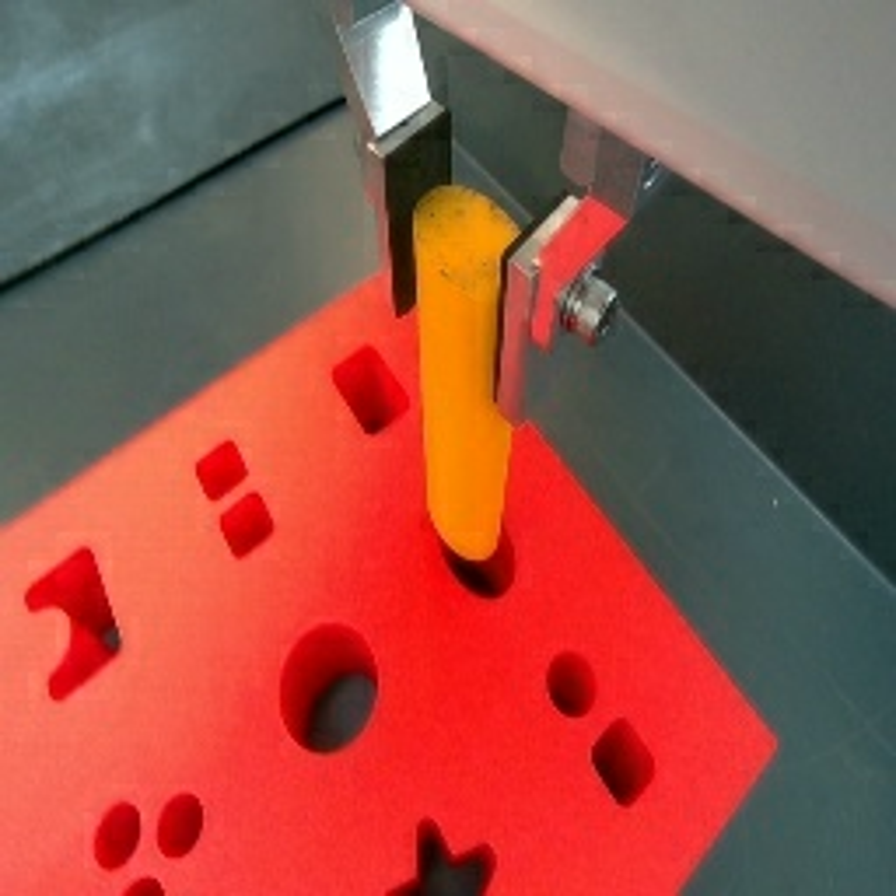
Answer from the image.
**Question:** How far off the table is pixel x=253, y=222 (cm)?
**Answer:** ~0.0 centimeters

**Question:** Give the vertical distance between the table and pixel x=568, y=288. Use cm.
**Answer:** ~16.8 centimeters

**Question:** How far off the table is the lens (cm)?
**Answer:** ~24.9 centimeters

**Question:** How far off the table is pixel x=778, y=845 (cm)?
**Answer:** ~0.0 centimeters

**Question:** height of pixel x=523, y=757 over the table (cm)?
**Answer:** ~4.9 centimeters

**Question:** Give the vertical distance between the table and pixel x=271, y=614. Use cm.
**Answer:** ~5.0 centimeters

